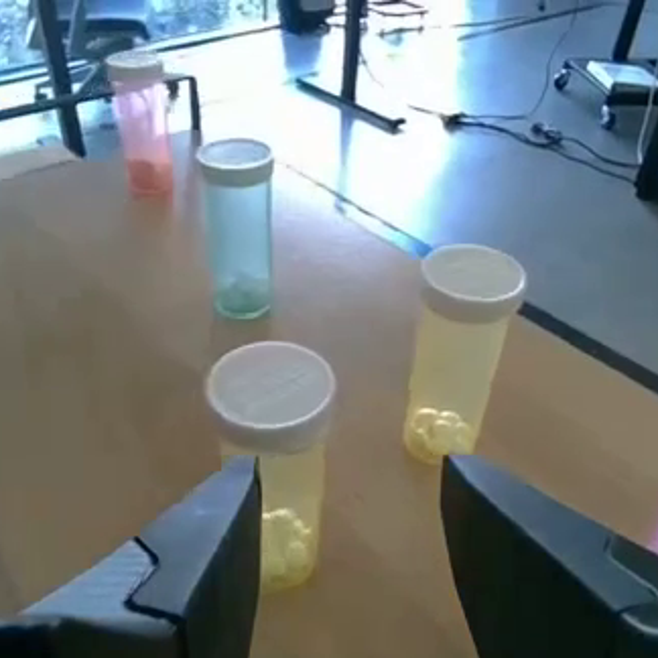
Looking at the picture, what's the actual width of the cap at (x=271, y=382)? 2.6 cm.
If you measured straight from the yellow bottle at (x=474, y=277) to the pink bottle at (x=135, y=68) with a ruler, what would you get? 20.8 cm.
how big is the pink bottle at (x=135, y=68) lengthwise 6.7 cm.
